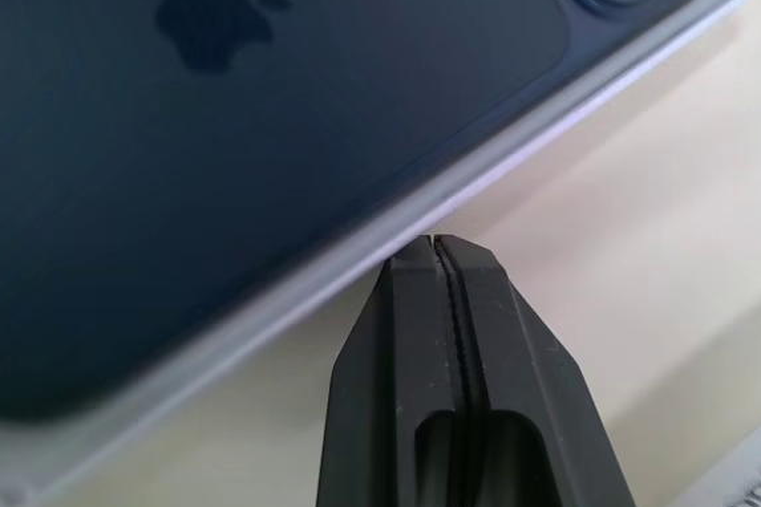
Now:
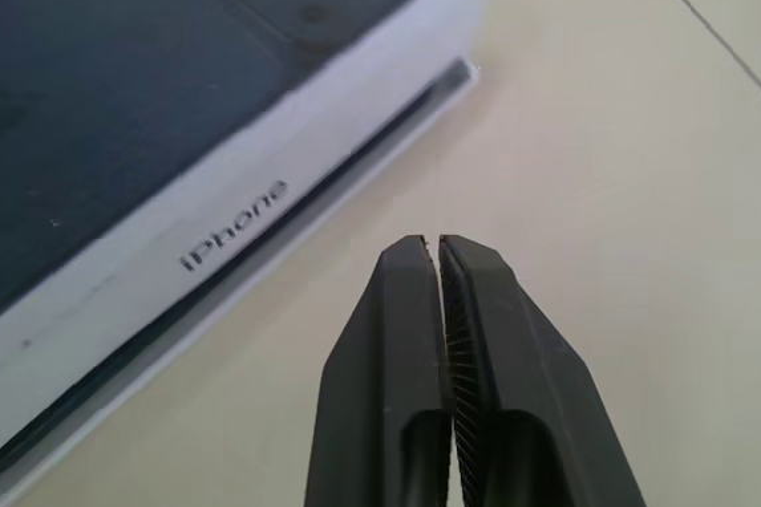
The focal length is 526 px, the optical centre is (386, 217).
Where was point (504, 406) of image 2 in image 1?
on the gripper
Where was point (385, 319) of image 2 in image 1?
on the gripper
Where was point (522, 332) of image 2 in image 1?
on the gripper
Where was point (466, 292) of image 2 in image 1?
on the gripper
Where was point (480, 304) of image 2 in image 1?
on the gripper
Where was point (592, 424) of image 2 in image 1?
on the gripper
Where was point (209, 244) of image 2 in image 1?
moved
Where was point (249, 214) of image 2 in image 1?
moved
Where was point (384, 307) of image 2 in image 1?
on the gripper
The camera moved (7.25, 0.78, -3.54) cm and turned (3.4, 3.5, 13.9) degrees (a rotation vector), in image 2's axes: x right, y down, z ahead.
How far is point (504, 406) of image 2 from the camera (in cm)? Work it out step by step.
In image 1: it moves with the camera, so can't triangulate
Depth by eye: about 5.8 cm
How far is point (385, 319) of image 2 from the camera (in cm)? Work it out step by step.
In image 1: it moves with the camera, so can't triangulate
Depth by eye: about 6.8 cm
